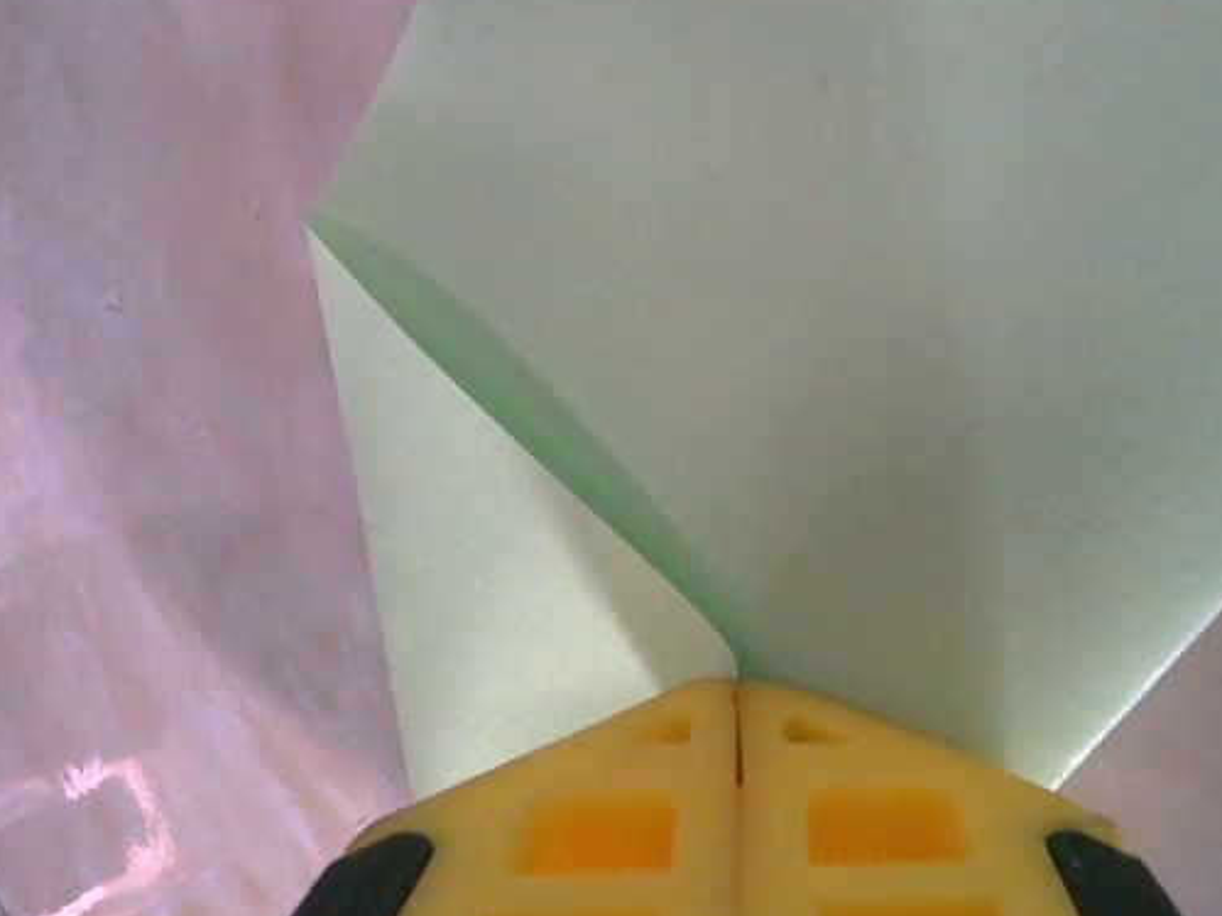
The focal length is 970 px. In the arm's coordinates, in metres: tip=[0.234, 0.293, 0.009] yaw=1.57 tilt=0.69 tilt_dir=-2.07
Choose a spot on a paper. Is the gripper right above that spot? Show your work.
Paper: pixel (983, 172)
Where the gripper would land: (746, 725)
Error right in the picture ≈ 0.023 m
Error up in the picture ≈ 0.052 m
Picture right, in the arm's axes = (cos(yaw), sin(yaw)) = (cos(1.57), sin(1.57)) = (0.001, 1.000)
Picture up, in the arm's axes = (-sin(yaw), cos(yaw)) = (-1.000, 0.001)
Move = error right × picture right + error up × picture up = 0.023 × (0.001, 1.000) + 0.052 × (-1.000, 0.001) = (-0.052, 0.023) m
Target = tip + move = (0.234, 0.293) + (-0.052, 0.023) = (0.182, 0.316) m
Length of the move = √((-0.052)² + 0.023²) = 0.057 m
Lined up (within 0.02 m)? 0.057 ≥ 0.02, so no
